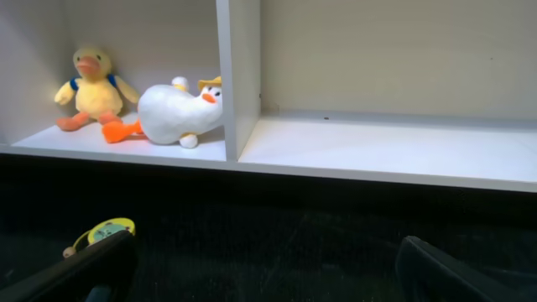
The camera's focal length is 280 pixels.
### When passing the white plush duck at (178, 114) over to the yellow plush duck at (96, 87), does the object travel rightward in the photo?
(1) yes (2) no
(2) no

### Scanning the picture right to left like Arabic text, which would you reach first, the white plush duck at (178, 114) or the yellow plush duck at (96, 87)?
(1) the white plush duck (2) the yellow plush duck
(1) the white plush duck

